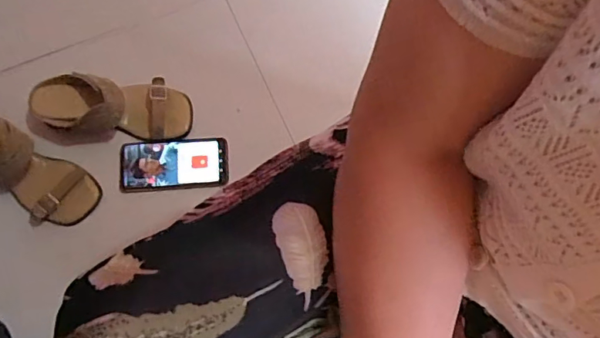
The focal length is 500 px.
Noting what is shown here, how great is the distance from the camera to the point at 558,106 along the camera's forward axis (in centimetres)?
17.4

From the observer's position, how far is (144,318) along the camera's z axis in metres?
0.27

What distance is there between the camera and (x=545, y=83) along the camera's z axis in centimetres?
17.5

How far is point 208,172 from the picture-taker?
0.79 meters

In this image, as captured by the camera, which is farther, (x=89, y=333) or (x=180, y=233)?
(x=180, y=233)

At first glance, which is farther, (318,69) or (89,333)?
(318,69)

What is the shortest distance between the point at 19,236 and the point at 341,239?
61.5 cm

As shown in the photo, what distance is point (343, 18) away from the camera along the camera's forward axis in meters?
0.89

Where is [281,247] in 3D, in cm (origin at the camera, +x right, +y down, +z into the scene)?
(-1.1, 4.6, 29.4)

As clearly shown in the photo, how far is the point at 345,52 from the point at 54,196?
521 mm

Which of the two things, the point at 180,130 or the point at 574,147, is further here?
the point at 180,130

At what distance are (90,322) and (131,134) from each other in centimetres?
58.4

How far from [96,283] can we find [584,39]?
264 millimetres

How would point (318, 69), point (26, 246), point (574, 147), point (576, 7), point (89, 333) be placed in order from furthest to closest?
point (318, 69) > point (26, 246) > point (89, 333) > point (574, 147) > point (576, 7)

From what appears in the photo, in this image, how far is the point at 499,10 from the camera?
171 millimetres

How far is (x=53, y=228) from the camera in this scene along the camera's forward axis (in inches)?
29.75

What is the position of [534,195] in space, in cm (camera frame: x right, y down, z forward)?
(10.1, 1.1, 21.6)

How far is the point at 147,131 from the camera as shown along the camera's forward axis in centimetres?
81.4

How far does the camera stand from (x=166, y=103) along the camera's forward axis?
79.3cm

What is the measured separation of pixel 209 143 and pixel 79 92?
20.8 centimetres

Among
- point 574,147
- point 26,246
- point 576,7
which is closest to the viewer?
point 576,7

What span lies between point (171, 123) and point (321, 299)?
21.94 inches

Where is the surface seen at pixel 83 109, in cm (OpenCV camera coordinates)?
(-32.7, -9.0, 75.9)
